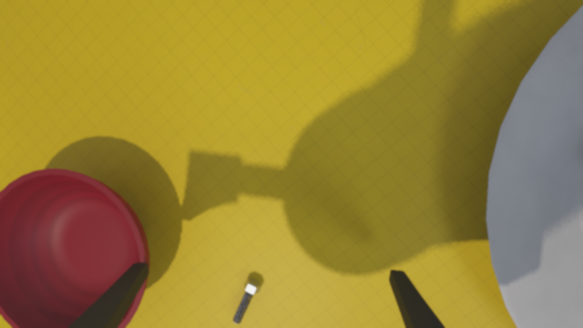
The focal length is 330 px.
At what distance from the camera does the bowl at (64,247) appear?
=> The z-distance from the camera to the bowl at (64,247) is 19.0 centimeters.
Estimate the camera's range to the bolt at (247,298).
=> In camera coordinates, the bolt at (247,298) has a depth of 17.3 centimeters.
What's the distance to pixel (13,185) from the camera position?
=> The range from the camera to pixel (13,185) is 16.3 centimeters.
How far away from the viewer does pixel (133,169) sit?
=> Pixel (133,169) is at a depth of 18.5 centimeters.
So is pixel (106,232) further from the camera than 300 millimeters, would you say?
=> No.
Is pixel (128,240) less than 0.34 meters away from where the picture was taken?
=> Yes.
